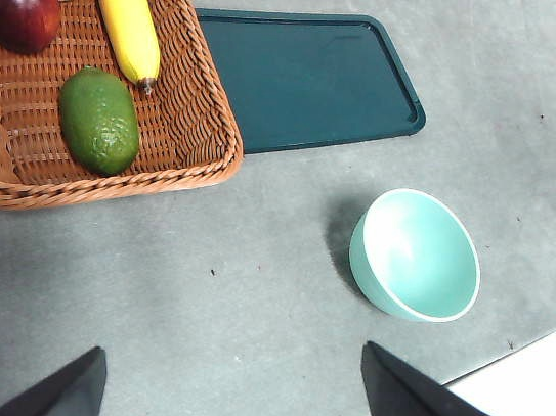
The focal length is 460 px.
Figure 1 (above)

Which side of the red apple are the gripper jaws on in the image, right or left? Right.
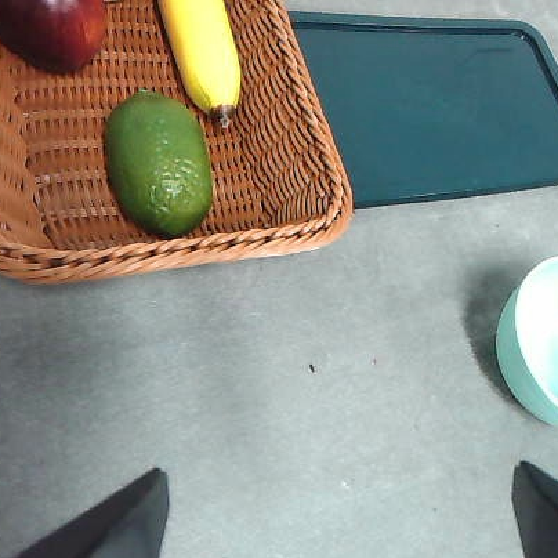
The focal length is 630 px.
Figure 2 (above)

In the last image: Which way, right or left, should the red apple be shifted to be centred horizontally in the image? Right.
